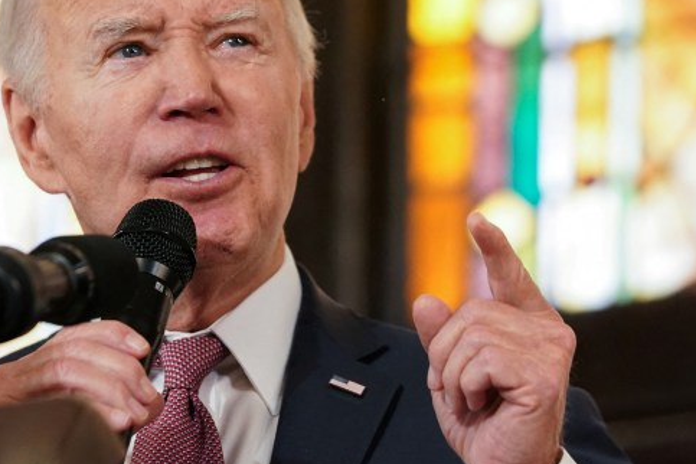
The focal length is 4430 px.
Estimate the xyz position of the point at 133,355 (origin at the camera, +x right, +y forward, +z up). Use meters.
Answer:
(-0.22, 4.47, -0.12)

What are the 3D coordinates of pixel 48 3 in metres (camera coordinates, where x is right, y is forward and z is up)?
(-0.42, 6.26, 0.32)

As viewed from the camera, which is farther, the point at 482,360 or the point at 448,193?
the point at 448,193

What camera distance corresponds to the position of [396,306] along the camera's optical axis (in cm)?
910

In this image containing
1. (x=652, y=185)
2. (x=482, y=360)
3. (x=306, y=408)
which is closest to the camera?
(x=482, y=360)

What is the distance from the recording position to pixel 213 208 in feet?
19.1

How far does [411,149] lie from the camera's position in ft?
30.4

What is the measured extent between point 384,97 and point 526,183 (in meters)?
0.57

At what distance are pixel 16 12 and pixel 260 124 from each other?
0.58 metres

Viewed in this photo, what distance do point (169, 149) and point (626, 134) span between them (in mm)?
2966

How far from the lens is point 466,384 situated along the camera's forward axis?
4.83 meters

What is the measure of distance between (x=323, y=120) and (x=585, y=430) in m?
3.67

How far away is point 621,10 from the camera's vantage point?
8.80 meters

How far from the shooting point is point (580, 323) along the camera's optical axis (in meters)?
8.60

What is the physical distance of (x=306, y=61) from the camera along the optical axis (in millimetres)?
6471

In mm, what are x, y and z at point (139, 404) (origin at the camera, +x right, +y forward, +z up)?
(-208, 4417, -172)

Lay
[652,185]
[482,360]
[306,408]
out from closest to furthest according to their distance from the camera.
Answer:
[482,360]
[306,408]
[652,185]

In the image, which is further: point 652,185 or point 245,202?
point 652,185

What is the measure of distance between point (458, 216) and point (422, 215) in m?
0.09

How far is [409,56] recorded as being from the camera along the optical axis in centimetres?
935

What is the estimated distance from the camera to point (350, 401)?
19.3 feet

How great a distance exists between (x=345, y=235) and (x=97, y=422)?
565 cm
